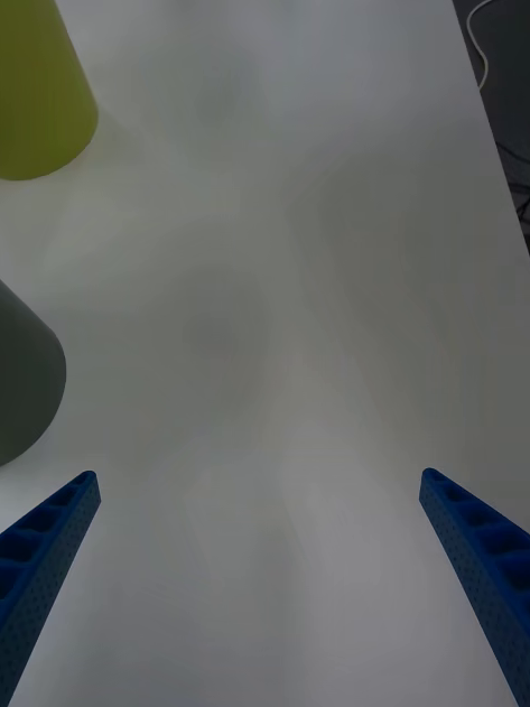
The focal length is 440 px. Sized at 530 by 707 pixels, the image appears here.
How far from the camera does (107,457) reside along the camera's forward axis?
0.378m

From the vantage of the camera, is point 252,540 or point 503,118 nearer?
point 252,540

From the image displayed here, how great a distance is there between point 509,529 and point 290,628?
256 millimetres

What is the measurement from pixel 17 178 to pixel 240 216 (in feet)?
0.874

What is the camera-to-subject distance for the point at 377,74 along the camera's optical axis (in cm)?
49.7

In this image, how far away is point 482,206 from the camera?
0.426 meters

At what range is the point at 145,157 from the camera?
0.490 metres

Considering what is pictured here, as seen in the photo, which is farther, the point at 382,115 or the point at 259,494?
the point at 382,115

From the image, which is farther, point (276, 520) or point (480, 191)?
point (480, 191)

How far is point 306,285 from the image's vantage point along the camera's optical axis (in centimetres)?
41.4

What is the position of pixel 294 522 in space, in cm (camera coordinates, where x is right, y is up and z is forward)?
(2.3, -13.3, 34.4)

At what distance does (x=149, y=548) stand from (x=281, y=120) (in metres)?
0.450

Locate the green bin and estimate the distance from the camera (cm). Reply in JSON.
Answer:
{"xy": [34, 92], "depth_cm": 40.5}

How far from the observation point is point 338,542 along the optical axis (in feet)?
1.100

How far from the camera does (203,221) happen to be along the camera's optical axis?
1.482 feet

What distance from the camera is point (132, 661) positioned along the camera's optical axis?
1.069 ft

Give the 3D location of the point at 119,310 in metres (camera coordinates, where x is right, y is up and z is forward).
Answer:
(-0.141, 0.041, 0.425)

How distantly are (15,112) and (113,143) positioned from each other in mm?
109
